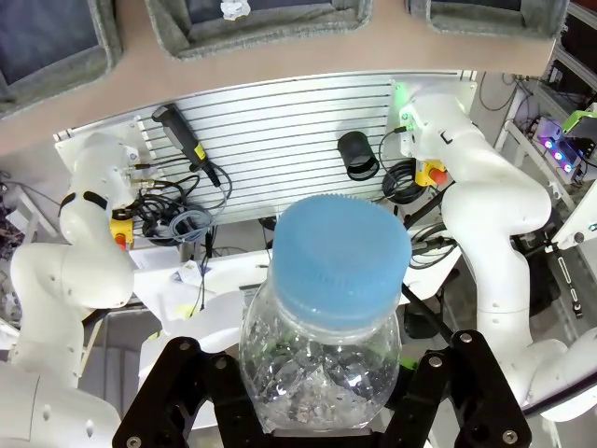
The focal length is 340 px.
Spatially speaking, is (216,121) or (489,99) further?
(489,99)

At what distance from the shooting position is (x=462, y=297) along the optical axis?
292.3 cm

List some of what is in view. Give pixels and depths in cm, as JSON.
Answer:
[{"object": "arm bases", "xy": [89, 188], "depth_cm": 58.4}]

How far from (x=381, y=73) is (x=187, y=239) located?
70.3cm

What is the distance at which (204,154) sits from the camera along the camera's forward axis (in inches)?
30.37

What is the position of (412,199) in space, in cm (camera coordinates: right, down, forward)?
(34.2, -9.3, 101.5)

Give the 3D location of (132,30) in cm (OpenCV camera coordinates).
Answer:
(-25.5, -29.9, 40.1)

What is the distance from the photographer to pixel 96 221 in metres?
0.554

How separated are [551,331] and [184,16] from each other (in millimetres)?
3558

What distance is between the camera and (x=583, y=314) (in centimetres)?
243.4

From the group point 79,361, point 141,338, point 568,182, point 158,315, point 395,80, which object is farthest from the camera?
point 141,338

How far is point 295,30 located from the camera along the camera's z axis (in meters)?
0.399

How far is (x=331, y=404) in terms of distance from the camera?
3.68 inches

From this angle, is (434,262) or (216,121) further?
(434,262)

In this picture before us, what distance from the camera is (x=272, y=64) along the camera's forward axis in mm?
502

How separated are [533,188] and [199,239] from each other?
2.916 ft

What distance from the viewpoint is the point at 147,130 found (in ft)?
2.255

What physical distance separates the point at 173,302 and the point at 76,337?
2.074 ft
